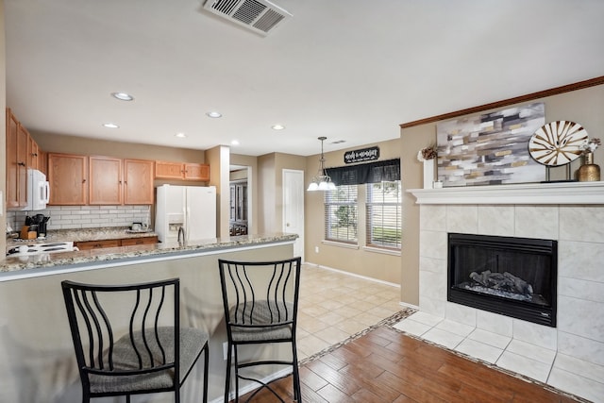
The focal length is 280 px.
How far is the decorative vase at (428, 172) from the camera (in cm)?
344.3
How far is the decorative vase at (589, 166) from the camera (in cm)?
240.4
